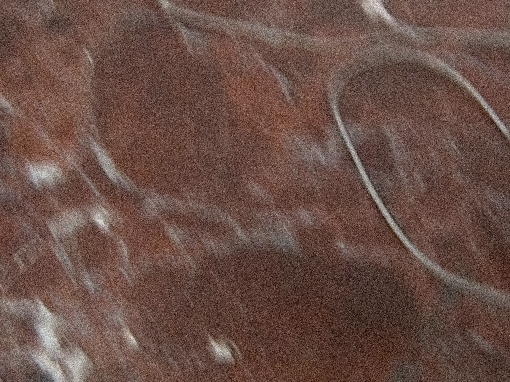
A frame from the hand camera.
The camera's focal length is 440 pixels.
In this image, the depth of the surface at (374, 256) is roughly 0.28 metres.
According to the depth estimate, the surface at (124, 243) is 0.28 metres from the camera.
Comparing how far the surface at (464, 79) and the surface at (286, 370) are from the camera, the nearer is the surface at (286, 370).
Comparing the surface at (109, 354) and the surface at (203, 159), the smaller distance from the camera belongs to the surface at (109, 354).
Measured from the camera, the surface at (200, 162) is 0.31 metres away.
